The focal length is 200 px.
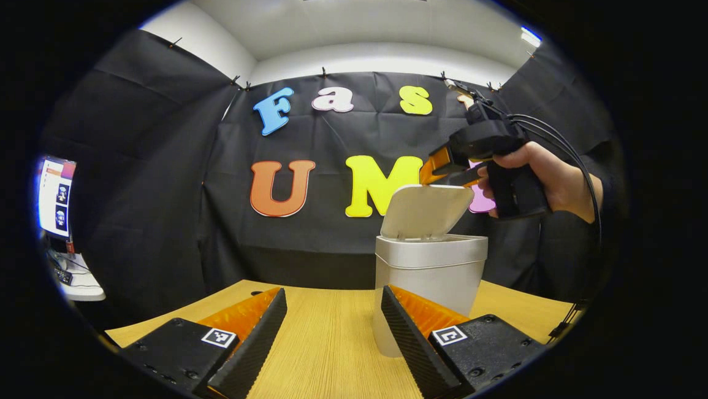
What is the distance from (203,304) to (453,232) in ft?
3.35

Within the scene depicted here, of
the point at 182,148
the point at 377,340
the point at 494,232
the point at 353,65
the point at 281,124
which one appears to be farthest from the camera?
the point at 353,65

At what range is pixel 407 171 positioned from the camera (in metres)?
0.84

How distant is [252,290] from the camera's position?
1.961 feet

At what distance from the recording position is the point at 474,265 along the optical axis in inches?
10.85

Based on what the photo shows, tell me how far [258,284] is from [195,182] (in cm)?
58.8

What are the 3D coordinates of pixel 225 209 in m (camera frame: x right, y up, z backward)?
(-0.569, -0.044, -0.734)

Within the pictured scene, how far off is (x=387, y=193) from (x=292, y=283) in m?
0.60

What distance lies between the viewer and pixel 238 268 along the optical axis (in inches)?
28.72

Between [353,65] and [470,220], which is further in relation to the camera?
[353,65]

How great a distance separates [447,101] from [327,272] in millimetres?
1210

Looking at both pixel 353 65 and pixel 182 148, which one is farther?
pixel 353 65

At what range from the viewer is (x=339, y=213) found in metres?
0.81

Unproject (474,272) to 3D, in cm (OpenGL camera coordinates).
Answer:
(21.5, -14.0, -27.5)

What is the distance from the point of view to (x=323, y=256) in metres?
0.76

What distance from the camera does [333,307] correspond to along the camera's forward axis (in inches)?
21.06

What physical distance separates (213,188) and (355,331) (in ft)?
2.81

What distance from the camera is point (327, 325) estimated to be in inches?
16.27

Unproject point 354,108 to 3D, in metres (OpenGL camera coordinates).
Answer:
(0.010, 0.528, -0.913)

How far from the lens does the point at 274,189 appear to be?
81.5cm

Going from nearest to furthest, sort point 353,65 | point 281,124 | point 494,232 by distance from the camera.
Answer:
point 494,232, point 281,124, point 353,65

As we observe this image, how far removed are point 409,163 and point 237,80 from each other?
3.844 ft
